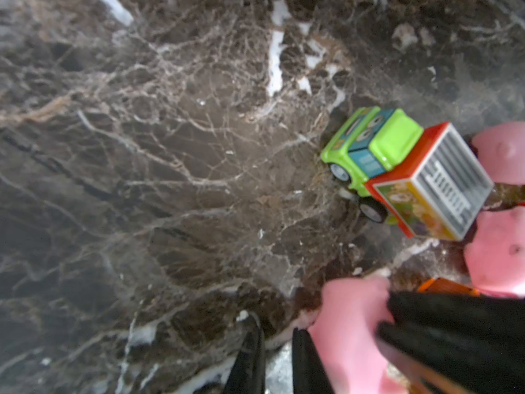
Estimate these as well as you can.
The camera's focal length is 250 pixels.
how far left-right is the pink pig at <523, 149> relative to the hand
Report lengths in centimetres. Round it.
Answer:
Probably 12 centimeters right.
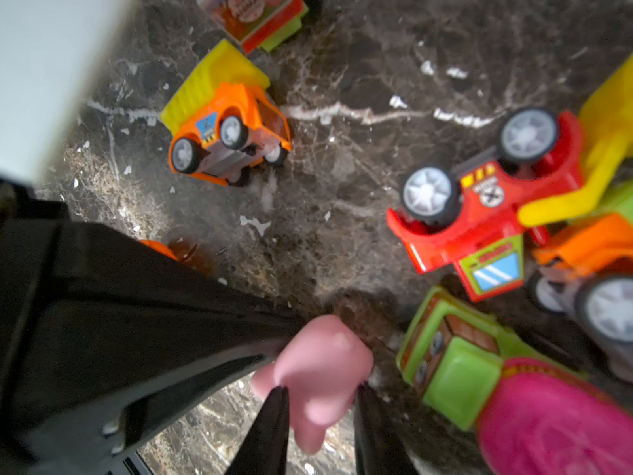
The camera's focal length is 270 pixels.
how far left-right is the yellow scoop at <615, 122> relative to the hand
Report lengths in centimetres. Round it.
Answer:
Probably 6 centimeters right.
